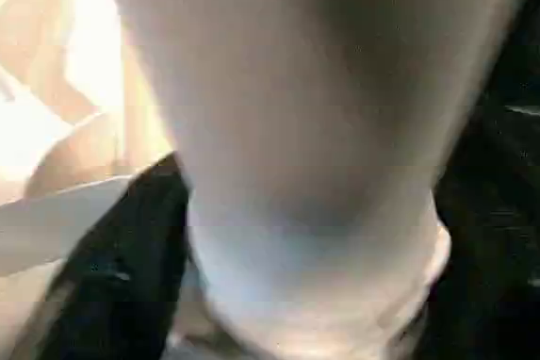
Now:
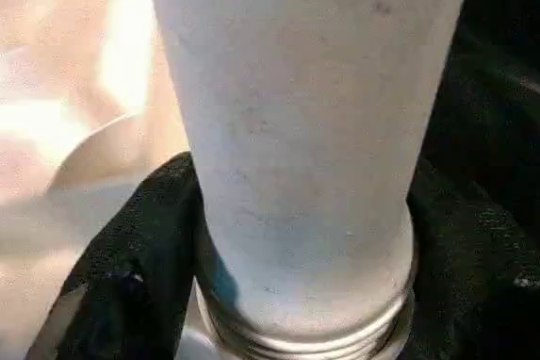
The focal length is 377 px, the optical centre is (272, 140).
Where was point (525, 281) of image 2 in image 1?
on the gripper
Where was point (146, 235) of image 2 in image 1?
on the gripper
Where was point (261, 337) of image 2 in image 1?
out of view
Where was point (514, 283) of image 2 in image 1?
on the gripper
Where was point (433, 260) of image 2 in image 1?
on the gripper
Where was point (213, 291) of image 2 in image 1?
on the gripper
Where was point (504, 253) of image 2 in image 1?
on the gripper
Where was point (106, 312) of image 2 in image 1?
on the gripper
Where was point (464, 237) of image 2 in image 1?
on the gripper
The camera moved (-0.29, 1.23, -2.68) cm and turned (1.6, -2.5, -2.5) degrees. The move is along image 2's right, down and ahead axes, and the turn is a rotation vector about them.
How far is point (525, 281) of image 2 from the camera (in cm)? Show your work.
In image 1: it moves with the camera, so can't triangulate
Depth by eye ~ 5.9 cm
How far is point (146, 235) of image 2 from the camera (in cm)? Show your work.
In image 1: it moves with the camera, so can't triangulate
Depth by eye ~ 7.1 cm
